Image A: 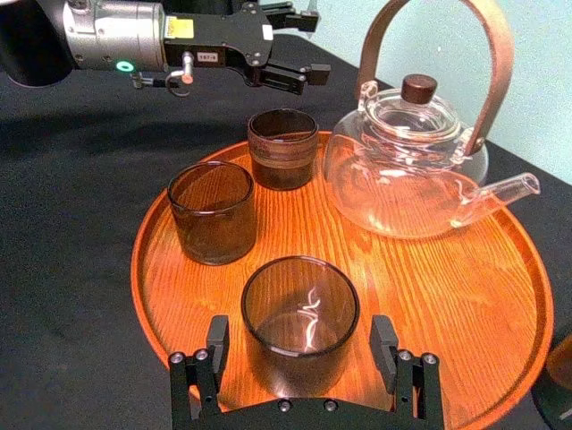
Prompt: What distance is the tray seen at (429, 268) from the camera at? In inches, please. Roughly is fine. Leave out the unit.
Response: 11

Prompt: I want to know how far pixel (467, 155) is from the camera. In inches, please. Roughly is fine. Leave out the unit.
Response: 10

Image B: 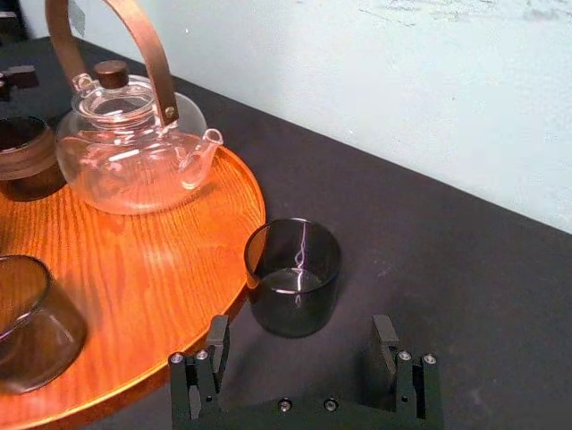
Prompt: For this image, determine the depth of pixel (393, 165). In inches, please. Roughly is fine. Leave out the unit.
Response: 16

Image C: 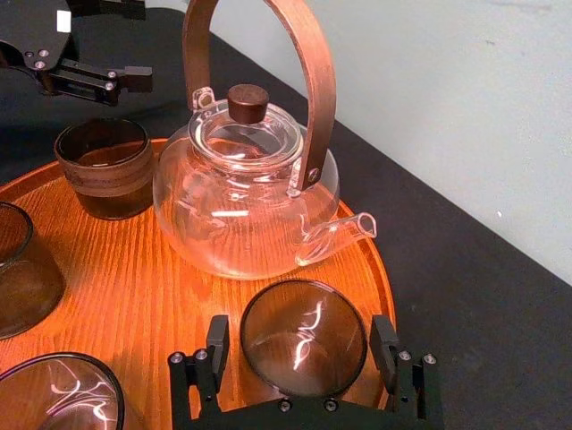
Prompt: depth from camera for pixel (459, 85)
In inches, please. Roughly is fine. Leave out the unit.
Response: 13

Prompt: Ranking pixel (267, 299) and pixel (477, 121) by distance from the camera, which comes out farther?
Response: pixel (477, 121)

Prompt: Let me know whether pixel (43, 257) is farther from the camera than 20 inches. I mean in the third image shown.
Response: no

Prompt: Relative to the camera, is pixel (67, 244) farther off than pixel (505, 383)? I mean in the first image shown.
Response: yes

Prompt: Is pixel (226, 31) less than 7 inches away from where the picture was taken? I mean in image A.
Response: no

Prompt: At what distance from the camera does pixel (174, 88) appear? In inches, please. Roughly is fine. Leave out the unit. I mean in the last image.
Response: 19

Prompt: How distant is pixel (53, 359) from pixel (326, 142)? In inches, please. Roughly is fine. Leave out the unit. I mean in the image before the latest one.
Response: 14

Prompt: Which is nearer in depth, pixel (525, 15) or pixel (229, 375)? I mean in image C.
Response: pixel (229, 375)

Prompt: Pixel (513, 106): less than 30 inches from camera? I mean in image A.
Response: yes

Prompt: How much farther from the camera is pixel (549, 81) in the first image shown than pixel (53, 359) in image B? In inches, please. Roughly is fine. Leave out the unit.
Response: 6

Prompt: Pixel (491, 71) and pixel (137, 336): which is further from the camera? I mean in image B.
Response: pixel (491, 71)

